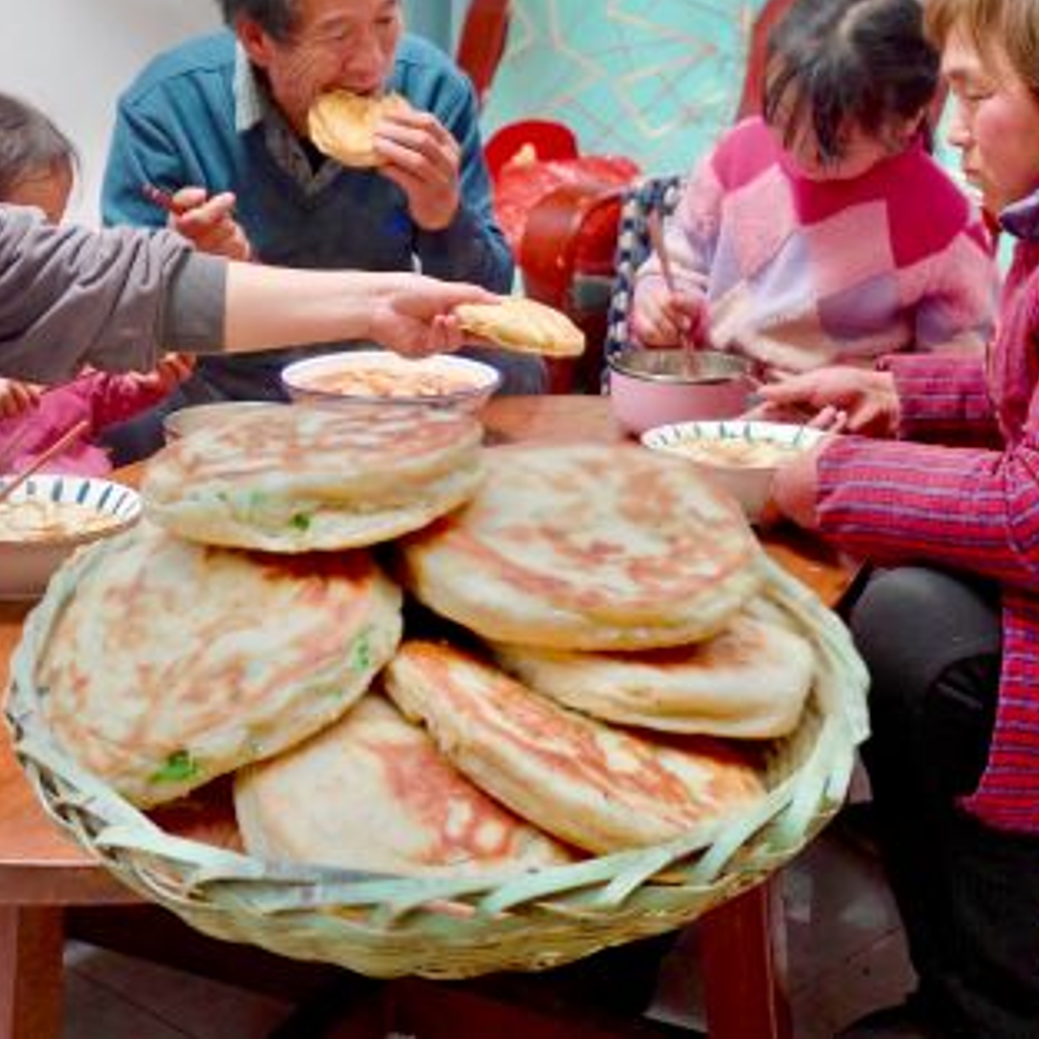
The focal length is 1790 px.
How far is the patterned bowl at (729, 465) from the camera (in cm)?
160.4
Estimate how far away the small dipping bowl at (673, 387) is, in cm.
168.0
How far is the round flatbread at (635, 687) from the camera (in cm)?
87.4
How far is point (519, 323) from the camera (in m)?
1.726
